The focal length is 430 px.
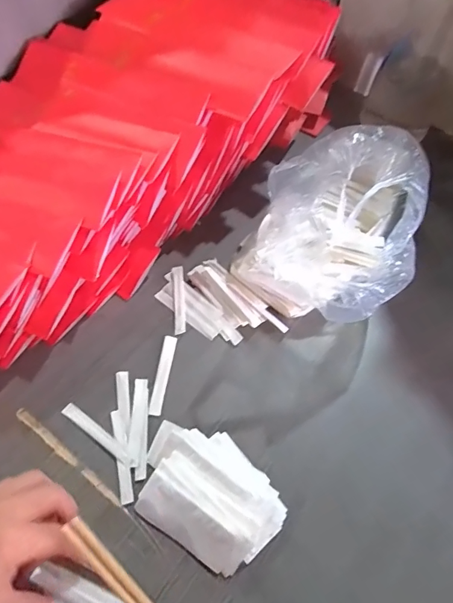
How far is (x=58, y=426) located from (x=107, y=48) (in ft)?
1.559

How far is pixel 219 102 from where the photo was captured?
20.01 inches

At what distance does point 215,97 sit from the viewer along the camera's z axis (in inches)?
19.99

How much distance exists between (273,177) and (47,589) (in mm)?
457

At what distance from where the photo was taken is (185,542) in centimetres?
38.9

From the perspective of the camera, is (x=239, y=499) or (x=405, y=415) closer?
(x=239, y=499)

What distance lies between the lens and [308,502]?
0.426 meters

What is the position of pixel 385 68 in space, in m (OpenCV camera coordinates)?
(0.256, -0.377, 0.696)

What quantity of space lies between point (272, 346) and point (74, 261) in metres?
0.241

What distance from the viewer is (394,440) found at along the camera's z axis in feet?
1.513

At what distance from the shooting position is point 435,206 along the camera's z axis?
612 millimetres

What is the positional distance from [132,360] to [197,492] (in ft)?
0.534

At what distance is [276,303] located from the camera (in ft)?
1.675

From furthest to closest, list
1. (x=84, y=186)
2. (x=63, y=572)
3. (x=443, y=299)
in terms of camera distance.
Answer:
(x=443, y=299) > (x=84, y=186) > (x=63, y=572)

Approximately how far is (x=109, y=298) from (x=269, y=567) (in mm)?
330

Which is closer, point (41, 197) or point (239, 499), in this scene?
point (239, 499)

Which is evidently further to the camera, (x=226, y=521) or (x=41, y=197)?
(x=41, y=197)

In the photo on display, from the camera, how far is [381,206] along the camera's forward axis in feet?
1.886

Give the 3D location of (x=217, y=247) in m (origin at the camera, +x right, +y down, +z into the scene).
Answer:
(-0.012, -0.073, 0.580)

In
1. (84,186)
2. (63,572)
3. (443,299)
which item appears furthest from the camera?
(443,299)

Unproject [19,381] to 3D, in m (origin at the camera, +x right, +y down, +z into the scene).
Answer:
(-0.222, 0.086, 0.463)

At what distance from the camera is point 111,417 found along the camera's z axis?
0.448 metres

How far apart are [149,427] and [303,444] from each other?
16.3 centimetres
